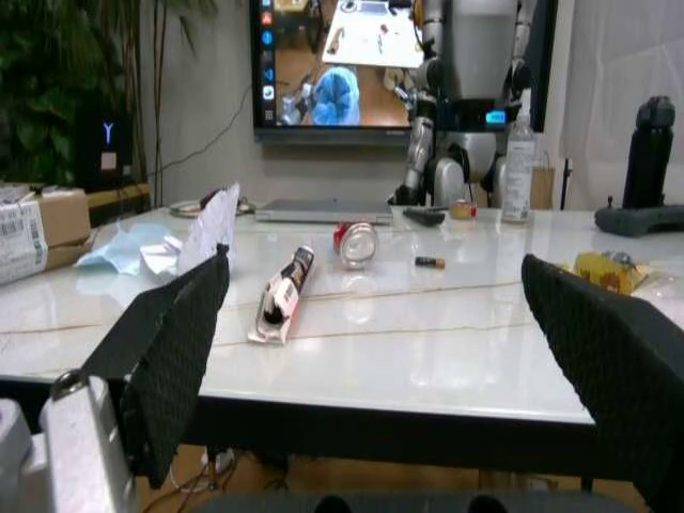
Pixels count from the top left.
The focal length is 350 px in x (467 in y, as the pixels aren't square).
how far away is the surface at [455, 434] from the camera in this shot 24.8 centimeters or so.
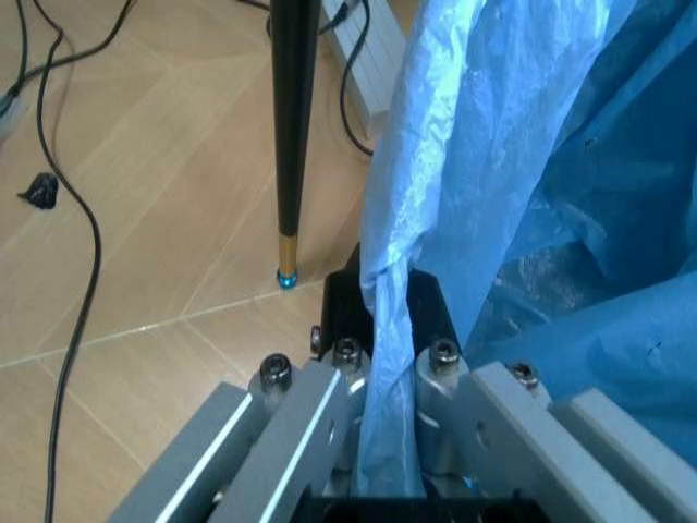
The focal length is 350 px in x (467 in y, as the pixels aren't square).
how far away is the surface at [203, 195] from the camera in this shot 57.7 centimeters or so.
